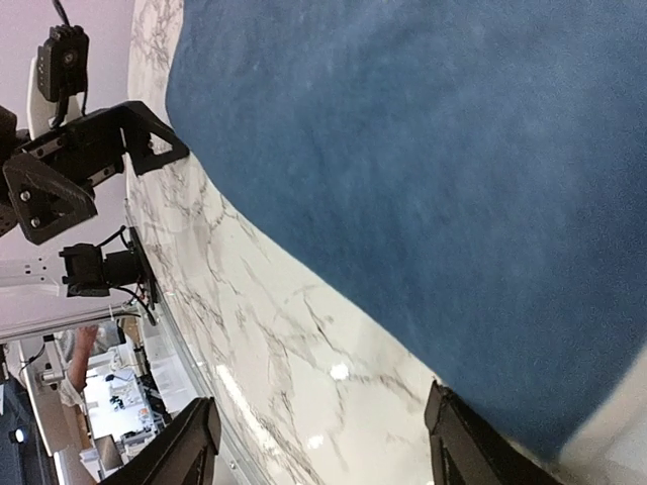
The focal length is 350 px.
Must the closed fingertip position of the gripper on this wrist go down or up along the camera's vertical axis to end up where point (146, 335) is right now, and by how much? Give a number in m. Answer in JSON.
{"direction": "down", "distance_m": 0.189}

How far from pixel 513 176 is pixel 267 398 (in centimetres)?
19.4

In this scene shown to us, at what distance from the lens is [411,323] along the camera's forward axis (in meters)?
0.094

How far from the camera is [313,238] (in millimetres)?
124

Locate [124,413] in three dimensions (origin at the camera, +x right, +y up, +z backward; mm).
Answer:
(-1965, -1790, -2922)

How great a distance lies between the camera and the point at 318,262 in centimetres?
12.6

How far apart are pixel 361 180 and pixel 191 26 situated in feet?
0.563

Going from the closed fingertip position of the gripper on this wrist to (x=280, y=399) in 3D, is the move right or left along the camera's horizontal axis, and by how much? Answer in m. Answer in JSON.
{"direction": "left", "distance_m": 0.021}

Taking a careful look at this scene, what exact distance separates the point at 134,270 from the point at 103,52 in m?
0.427

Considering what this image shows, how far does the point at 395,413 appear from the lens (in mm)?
113

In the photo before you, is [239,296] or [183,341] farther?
[183,341]

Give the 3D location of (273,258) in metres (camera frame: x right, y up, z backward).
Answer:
(-0.020, -0.009, -0.166)

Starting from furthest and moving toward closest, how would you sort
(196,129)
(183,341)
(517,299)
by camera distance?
1. (183,341)
2. (196,129)
3. (517,299)

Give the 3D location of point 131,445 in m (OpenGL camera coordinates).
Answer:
(-1.770, -1.977, -2.643)

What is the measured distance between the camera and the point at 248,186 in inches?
5.98

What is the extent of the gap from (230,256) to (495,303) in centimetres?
16.7

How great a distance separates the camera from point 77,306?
2.372 ft

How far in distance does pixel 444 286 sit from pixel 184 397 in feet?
1.710

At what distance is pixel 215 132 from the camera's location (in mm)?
167

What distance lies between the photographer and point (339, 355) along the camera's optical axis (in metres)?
0.135

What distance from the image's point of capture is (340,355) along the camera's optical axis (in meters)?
0.134

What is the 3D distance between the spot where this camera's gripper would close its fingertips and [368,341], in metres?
0.035

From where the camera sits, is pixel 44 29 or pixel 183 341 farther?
pixel 44 29

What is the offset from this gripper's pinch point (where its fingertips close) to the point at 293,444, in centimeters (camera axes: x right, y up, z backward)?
(-1.4, -7.1, -9.2)

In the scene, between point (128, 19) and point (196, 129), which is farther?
point (128, 19)

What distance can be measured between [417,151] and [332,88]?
0.038 m

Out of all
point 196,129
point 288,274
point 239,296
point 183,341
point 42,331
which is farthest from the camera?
point 42,331
